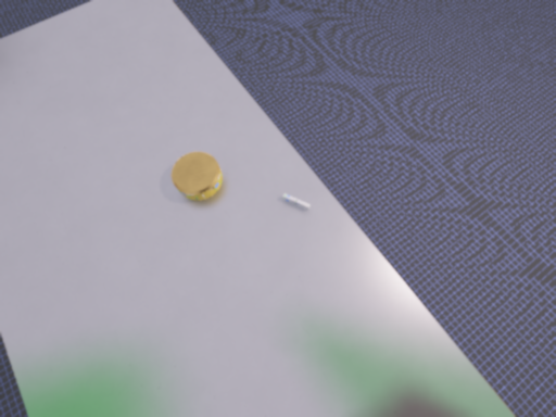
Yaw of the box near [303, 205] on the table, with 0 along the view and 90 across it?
63°

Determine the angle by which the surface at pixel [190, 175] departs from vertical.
90°

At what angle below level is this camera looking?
70°

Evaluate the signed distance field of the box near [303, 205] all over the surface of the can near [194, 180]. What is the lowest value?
11.6 centimeters

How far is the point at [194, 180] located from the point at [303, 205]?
19.3 centimeters

